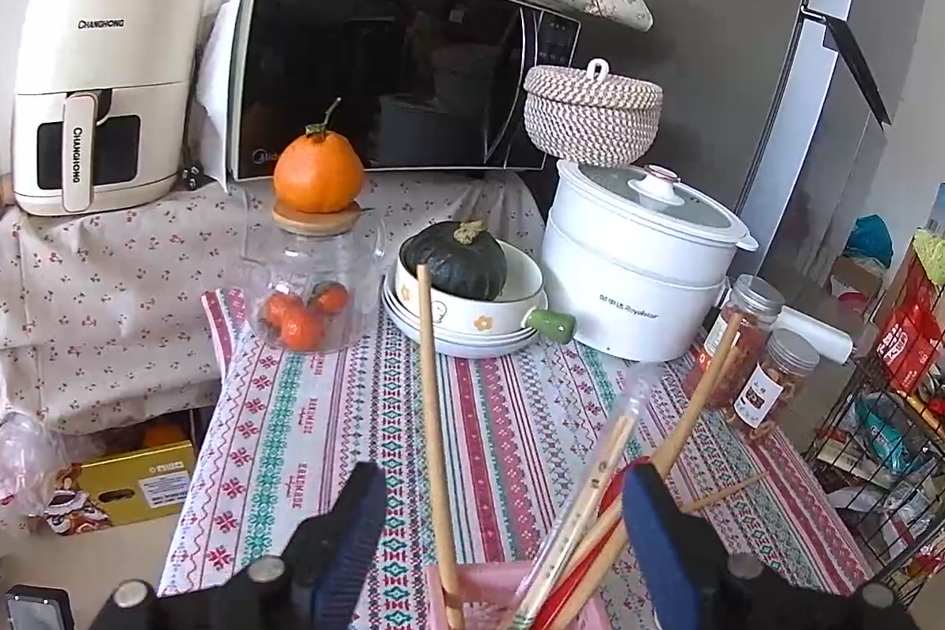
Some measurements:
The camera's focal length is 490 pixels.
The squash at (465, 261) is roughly 0.104 m across.
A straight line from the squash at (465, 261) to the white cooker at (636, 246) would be 0.168 m long.
